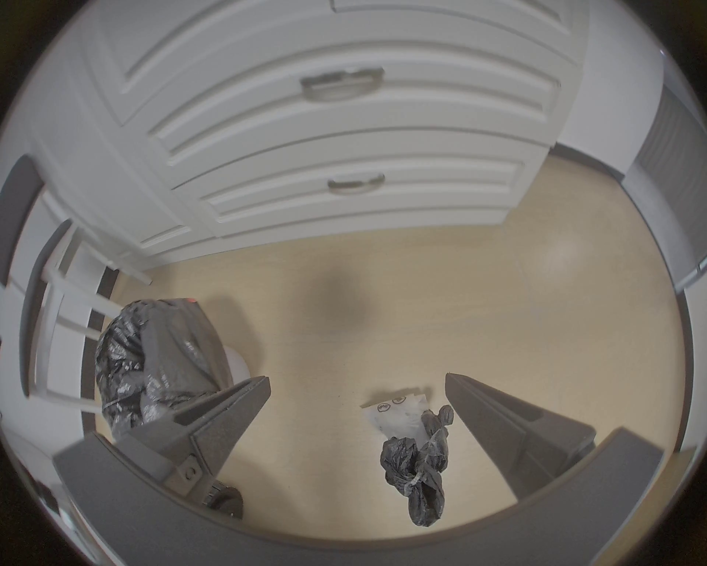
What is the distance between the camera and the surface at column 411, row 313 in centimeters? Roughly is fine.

I'd estimate 38 cm.

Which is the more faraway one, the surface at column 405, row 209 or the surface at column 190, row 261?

The surface at column 190, row 261 is deeper.

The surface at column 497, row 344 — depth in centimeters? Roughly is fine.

About 33 cm from the camera.

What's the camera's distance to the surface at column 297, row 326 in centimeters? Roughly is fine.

Close to 40 cm.

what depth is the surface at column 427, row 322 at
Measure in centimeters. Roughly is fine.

The depth is 37 cm.

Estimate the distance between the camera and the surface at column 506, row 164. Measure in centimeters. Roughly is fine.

Around 27 cm.

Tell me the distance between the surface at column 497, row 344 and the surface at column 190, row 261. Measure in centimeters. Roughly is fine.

About 92 cm, straight-line.

